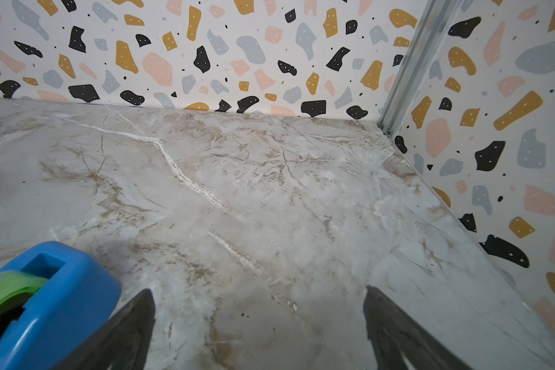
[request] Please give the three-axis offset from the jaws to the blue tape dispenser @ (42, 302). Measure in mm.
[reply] 124 mm left, 25 mm down, 15 mm forward
